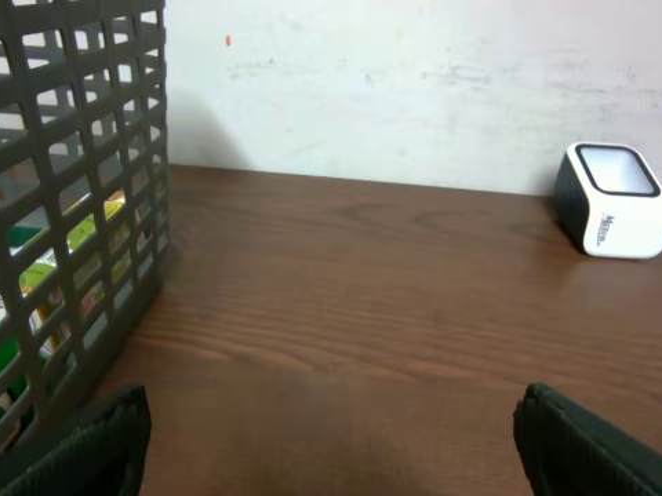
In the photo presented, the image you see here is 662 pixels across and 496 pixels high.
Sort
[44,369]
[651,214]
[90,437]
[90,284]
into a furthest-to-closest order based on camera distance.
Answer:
[651,214], [90,284], [44,369], [90,437]

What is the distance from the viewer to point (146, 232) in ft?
1.163

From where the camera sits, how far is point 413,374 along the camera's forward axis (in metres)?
0.324

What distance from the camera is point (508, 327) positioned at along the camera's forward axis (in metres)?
0.371

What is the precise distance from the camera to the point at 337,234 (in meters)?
0.489

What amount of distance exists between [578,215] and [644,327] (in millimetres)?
143

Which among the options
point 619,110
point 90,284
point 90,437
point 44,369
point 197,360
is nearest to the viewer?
point 90,437

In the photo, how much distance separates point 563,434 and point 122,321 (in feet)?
1.062

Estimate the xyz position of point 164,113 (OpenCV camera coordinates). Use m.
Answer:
(-0.126, -0.102, 0.338)

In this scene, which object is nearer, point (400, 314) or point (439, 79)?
point (400, 314)

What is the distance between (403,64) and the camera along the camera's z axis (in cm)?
53.7

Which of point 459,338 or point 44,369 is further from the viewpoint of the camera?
point 459,338

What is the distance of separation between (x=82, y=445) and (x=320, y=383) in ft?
0.823

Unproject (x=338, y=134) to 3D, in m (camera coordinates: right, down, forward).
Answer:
(0.010, -0.150, 0.592)

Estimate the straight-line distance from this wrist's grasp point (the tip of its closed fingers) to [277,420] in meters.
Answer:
0.207

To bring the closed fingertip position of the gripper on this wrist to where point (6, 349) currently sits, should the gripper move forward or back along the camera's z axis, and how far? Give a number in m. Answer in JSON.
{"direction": "forward", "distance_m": 0.116}

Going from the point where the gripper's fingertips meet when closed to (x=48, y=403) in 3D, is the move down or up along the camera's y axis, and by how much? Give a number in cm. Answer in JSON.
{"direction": "down", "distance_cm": 5.1}

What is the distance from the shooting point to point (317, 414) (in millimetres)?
291

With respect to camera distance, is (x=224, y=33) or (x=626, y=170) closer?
(x=626, y=170)

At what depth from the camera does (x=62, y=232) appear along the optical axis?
0.224 meters

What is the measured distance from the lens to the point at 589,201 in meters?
0.451

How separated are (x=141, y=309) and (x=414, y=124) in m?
0.394

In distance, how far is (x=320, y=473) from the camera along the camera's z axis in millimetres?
256

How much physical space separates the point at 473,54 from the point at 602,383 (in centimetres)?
38.3

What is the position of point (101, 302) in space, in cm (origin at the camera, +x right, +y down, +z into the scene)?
(-15.0, 3.6, 29.1)

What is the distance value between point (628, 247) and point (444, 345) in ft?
0.857

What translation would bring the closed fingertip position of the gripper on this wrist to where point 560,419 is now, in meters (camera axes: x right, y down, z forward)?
(0.042, -0.004, -0.017)
